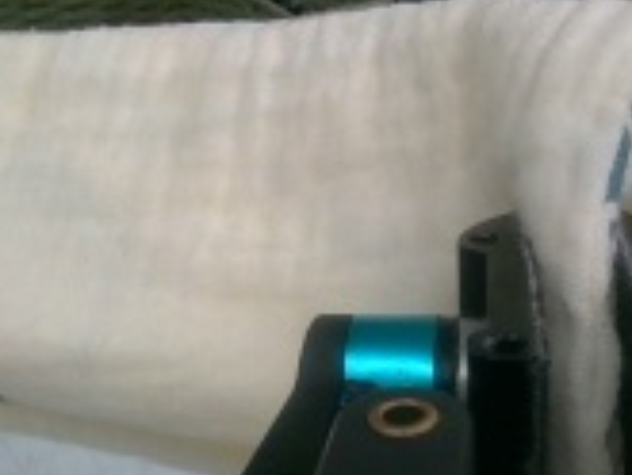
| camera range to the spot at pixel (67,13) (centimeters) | 62 |
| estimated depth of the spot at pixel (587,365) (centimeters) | 9 |
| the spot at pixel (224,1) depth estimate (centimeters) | 61 |
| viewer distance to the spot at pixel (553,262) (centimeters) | 9 |
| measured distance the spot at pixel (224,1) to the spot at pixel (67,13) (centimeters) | 11 |
